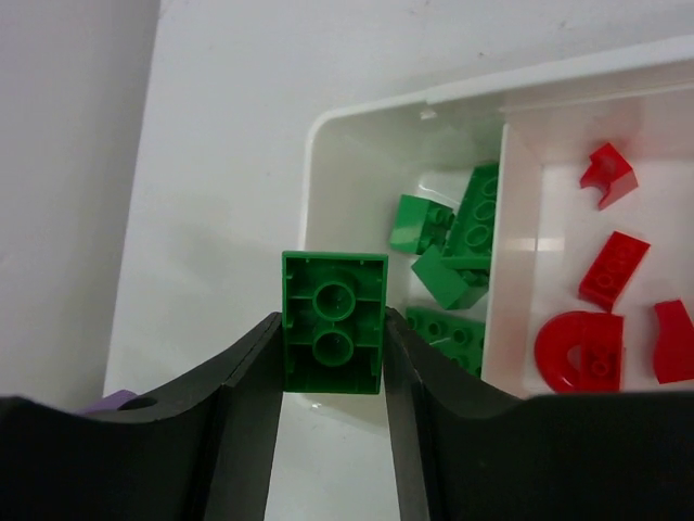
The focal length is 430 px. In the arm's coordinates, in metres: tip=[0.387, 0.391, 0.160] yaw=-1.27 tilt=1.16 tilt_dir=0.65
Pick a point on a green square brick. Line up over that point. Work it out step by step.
Green square brick: pixel (457, 290)
Going straight down, the gripper lands at: (334, 319)
Gap right in the picture ≈ 0.004 m
Gap up in the picture ≈ 0.016 m
Picture right, in the arm's axes = (cos(yaw), sin(yaw)) = (cos(-1.27), sin(-1.27)) = (0.296, -0.955)
Picture up, in the arm's axes = (-sin(yaw), cos(yaw)) = (0.955, 0.296)
Move = gap right · picture right + gap up · picture up = 0.004 · (0.296, -0.955) + 0.016 · (0.955, 0.296) = (0.016, 0.001) m
Goal = tip + move = (0.387, 0.391) + (0.016, 0.001) = (0.403, 0.392) m
Length of the move = √(0.016² + 0.001²) = 0.016 m
Already lined up (within 0.02 m)? 0.016 < 0.02, so yes
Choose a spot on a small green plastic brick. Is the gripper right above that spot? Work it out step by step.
Small green plastic brick: pixel (423, 219)
Going straight down, the gripper lands at: (334, 319)
Gap right in the picture ≈ -0.013 m (measured parallel to the ground, though from here the point appears right of the landing spot)
Gap up in the picture ≈ 0.055 m
Picture right, in the arm's axes = (cos(yaw), sin(yaw)) = (cos(-1.27), sin(-1.27)) = (0.296, -0.955)
Picture up, in the arm's axes = (-sin(yaw), cos(yaw)) = (0.955, 0.296)
Move = gap right · picture right + gap up · picture up = -0.013 · (0.296, -0.955) + 0.055 · (0.955, 0.296) = (0.049, 0.029) m
Goal = tip + move = (0.387, 0.391) + (0.049, 0.029) = (0.436, 0.420) m
Length of the move = √(0.049² + 0.029²) = 0.057 m
Lined up (within 0.02 m)? 0.057 ≥ 0.02, so no
